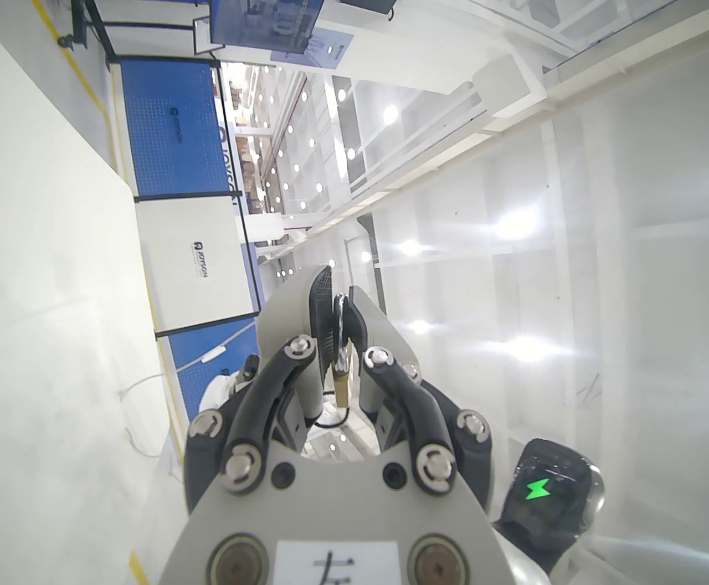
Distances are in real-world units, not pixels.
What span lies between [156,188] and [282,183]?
7203 millimetres

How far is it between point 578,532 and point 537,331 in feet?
23.438

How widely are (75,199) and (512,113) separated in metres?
5.686

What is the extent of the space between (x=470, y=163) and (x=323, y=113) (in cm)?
474.0

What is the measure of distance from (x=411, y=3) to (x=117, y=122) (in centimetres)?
349.2

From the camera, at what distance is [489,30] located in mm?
3215

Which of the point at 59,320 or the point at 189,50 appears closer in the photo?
the point at 59,320

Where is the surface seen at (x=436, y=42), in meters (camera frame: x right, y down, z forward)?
(1.128, -3.052, 3.051)

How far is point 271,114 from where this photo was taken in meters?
8.177

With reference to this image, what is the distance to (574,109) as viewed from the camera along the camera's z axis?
4593mm

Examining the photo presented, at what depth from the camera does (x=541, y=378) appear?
6275 mm

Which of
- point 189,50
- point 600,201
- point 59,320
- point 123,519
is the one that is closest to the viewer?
point 59,320

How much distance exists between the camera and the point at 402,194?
8.112 m

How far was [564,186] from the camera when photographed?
5.274 meters

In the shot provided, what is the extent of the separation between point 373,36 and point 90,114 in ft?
9.651

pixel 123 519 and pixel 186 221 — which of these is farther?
pixel 186 221

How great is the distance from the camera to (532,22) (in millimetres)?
3439

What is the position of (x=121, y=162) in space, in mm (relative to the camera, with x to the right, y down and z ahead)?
(-2255, -1313, 2527)

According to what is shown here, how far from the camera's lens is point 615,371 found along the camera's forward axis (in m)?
4.853

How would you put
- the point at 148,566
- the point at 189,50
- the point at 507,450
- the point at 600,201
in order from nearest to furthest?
the point at 148,566
the point at 189,50
the point at 600,201
the point at 507,450

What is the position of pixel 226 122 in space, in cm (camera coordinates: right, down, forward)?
(-132.5, -191.3, 289.4)

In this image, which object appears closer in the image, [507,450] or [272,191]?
[507,450]

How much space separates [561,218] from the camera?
5466 millimetres
